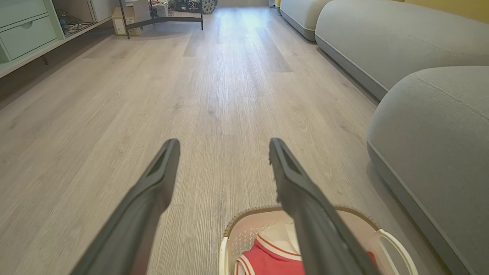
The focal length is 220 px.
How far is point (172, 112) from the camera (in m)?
1.026
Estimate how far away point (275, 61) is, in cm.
153.2
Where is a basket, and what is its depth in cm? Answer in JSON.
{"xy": [255, 219], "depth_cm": 44.7}
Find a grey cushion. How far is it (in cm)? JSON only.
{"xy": [446, 134], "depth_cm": 42.2}
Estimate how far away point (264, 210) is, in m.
0.443
